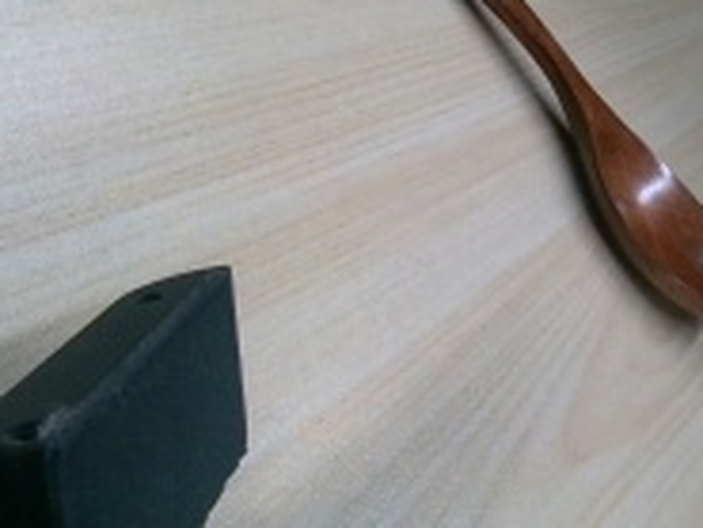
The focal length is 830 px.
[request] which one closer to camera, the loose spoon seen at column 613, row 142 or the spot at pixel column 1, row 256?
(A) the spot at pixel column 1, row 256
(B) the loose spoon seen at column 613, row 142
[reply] (A) the spot at pixel column 1, row 256
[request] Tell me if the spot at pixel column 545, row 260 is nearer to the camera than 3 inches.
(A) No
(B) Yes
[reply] (A) No
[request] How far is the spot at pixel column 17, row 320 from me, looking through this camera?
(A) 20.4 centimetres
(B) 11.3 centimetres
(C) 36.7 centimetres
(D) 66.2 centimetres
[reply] (B) 11.3 centimetres
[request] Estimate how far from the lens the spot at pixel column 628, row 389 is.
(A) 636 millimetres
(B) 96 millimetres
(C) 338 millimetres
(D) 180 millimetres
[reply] (D) 180 millimetres
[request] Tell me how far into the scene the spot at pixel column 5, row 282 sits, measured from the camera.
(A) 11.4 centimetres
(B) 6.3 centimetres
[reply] (A) 11.4 centimetres
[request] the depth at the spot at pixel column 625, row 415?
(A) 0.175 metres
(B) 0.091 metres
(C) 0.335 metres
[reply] (A) 0.175 metres
